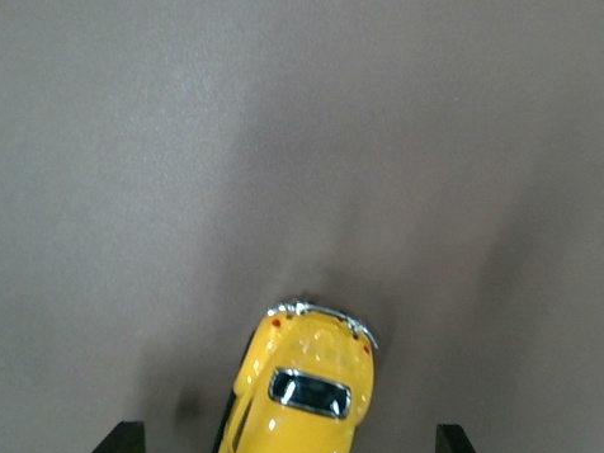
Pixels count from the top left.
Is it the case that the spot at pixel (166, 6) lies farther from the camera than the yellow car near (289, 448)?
Yes.
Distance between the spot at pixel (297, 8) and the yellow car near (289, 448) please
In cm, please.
~13.7 centimeters.
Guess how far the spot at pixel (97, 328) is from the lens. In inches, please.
~6.7 inches.
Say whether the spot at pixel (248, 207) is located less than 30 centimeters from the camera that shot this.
Yes.
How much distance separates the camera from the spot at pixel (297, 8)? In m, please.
~0.165 meters.
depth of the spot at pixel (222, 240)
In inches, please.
~6.7 inches.
